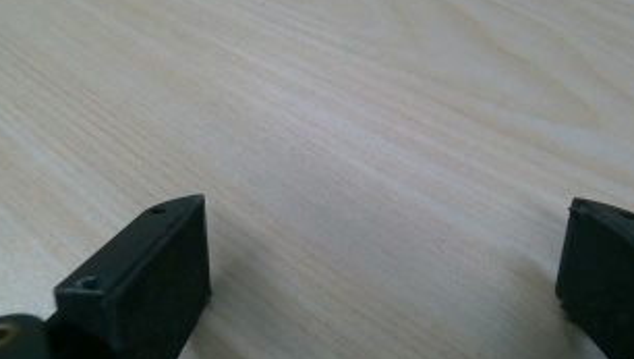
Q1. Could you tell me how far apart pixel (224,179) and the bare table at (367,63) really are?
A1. 5.5 cm.

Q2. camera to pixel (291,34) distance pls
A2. 14.2 cm.

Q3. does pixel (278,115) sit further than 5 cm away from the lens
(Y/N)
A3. Y.

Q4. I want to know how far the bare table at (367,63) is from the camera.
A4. 13.5 cm.

